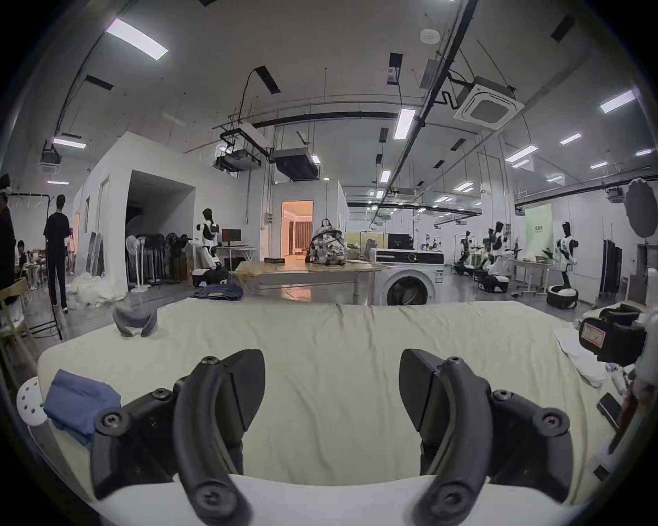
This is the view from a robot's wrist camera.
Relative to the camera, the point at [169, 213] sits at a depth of 417.6 centimeters.
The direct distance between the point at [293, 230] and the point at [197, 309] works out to 646.9 centimeters.
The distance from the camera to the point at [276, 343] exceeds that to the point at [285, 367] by 11.3 centimeters.
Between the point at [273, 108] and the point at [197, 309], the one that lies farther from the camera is the point at [273, 108].
